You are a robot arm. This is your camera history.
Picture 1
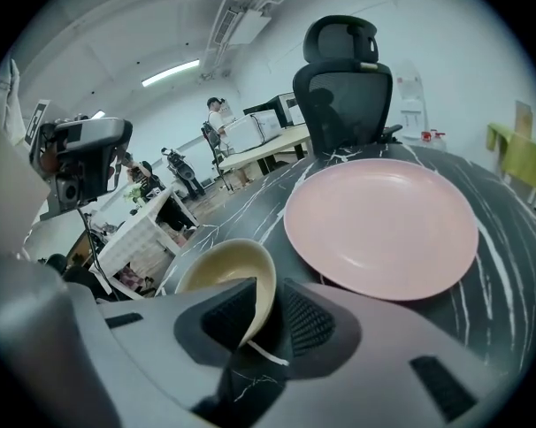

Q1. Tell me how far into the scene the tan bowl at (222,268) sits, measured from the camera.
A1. around 6.1 inches

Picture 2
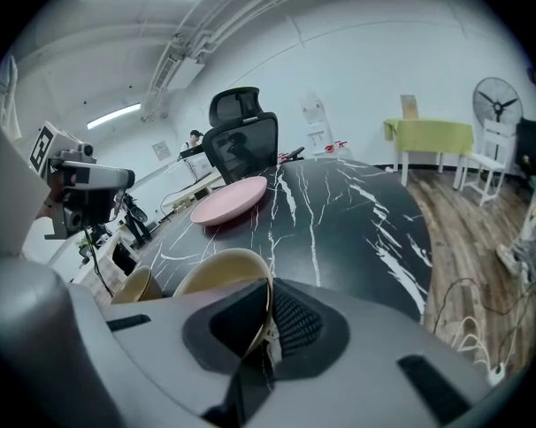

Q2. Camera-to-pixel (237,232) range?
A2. around 10.5 inches

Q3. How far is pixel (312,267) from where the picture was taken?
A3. around 5.7 inches

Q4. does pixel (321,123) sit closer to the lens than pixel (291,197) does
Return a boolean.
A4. false

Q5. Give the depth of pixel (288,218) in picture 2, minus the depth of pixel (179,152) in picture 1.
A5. -110.4 inches

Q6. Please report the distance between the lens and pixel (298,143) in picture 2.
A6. around 79.3 inches

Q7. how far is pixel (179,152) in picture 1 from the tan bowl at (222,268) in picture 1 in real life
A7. around 161.5 inches

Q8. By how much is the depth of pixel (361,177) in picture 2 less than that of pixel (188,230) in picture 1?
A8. 67.9 inches

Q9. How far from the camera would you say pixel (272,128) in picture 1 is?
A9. around 41.2 inches

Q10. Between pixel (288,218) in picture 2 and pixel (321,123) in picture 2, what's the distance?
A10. around 77.5 inches

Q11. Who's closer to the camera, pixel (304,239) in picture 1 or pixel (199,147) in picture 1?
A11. pixel (304,239) in picture 1

